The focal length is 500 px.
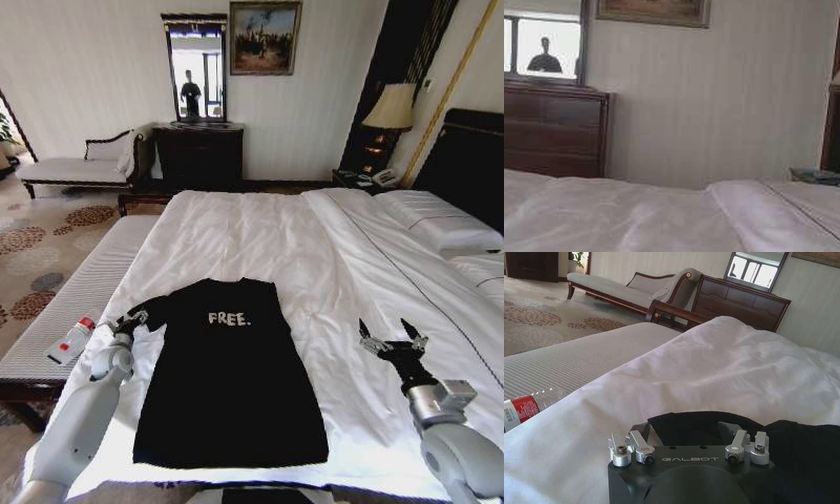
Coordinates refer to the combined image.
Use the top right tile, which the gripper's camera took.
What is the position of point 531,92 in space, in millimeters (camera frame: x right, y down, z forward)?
(-880, -207, 3146)

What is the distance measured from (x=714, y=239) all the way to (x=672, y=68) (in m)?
2.653

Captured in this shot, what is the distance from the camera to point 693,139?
3692mm

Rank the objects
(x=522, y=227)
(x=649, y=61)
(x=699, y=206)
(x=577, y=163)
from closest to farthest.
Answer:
(x=522, y=227) < (x=699, y=206) < (x=577, y=163) < (x=649, y=61)

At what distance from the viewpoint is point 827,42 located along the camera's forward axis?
3678mm

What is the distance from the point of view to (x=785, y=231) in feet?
3.374

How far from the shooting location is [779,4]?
143.50 inches

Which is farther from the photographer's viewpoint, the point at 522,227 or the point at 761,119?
the point at 761,119

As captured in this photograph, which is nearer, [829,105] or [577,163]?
[577,163]

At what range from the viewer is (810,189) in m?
1.560

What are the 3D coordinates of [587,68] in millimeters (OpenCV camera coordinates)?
(-608, -412, 3630)

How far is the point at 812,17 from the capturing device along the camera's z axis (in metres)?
3.661

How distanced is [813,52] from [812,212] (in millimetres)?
2725

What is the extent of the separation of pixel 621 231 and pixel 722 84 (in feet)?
8.740

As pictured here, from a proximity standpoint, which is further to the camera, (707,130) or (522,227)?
(707,130)

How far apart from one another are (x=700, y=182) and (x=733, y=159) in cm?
30.0

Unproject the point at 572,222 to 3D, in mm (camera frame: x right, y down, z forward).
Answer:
(-229, 222, 1133)

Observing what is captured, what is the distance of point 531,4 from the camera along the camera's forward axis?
139.72 inches

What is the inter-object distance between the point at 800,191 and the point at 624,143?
2.377 meters

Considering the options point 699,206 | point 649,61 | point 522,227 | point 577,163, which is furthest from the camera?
point 649,61

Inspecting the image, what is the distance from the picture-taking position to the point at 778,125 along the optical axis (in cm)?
370.9

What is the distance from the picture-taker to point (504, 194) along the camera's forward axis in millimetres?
1327

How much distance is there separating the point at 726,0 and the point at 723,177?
1285 mm
